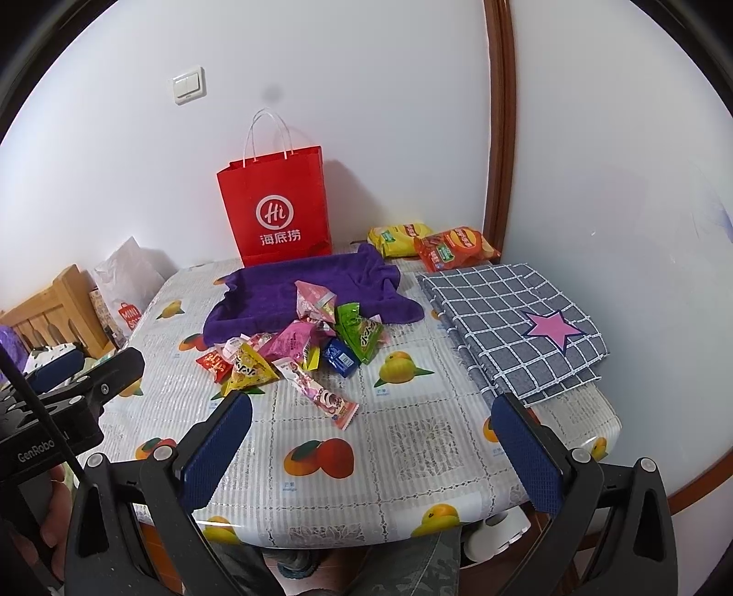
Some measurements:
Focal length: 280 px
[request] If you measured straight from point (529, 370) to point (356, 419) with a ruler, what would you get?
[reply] 24.4 cm
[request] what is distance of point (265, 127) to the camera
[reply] 54.5 cm
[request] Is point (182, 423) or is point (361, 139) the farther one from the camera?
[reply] Point (361, 139)
